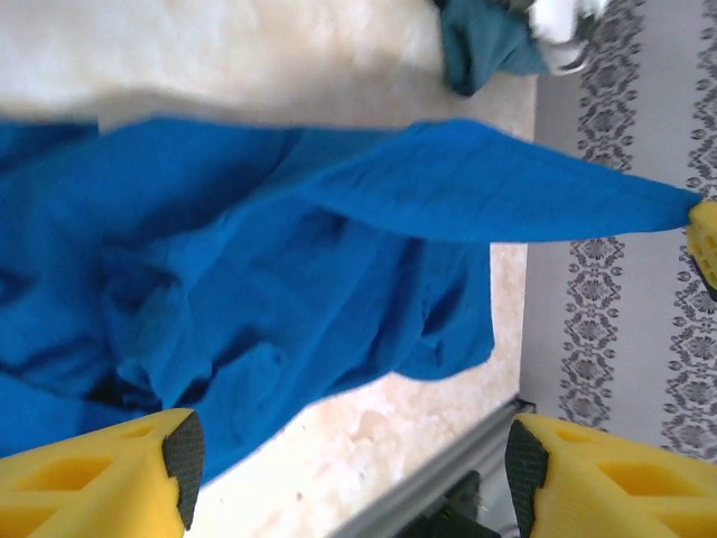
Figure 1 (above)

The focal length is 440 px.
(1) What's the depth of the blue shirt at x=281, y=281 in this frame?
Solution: The camera is 267 millimeters from the blue shirt at x=281, y=281.
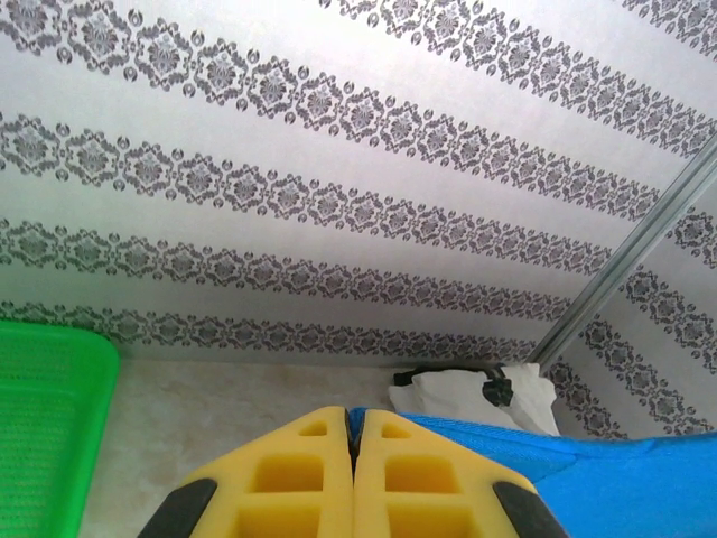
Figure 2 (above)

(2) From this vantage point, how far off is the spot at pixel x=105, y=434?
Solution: It's roughly 602 millimeters from the lens.
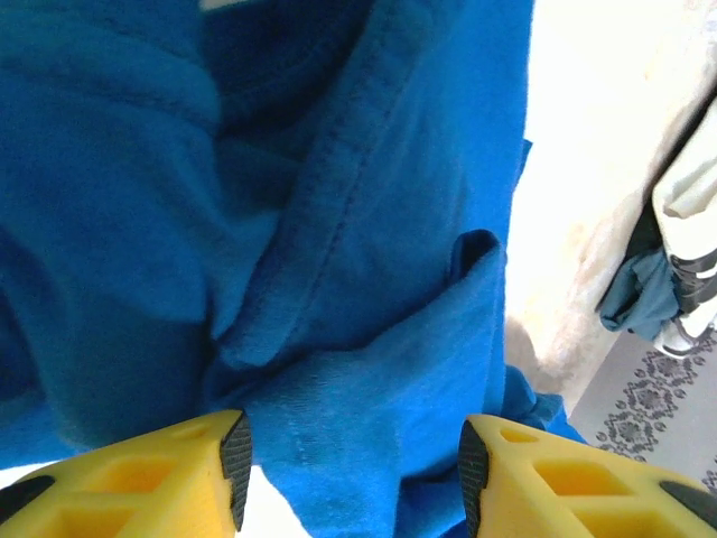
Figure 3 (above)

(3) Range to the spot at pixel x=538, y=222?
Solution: The depth is 257 millimeters.
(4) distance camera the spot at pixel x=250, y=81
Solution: Roughly 99 millimeters from the viewpoint.
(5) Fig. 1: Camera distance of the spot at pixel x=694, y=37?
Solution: Estimated at 537 millimeters.
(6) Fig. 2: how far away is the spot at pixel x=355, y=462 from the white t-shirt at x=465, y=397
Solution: They're about 781 millimeters apart.
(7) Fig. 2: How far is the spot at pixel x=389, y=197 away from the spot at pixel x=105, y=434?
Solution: Estimated: 521 millimeters.
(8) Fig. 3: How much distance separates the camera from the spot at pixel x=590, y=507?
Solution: Roughly 59 millimeters from the viewpoint.
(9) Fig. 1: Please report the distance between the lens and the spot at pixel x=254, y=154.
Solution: I'd say 231 millimeters.
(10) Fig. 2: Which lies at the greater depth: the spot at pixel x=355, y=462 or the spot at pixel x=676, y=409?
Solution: My answer is the spot at pixel x=676, y=409.
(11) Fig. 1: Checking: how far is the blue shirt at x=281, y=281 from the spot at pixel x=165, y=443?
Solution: Close to 191 millimeters.
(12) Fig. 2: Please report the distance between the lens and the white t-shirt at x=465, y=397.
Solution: 798 millimeters from the camera.
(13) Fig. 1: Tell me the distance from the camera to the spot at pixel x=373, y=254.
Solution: Maybe 318 millimeters.
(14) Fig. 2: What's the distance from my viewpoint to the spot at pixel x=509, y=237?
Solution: Its depth is about 779 millimeters.
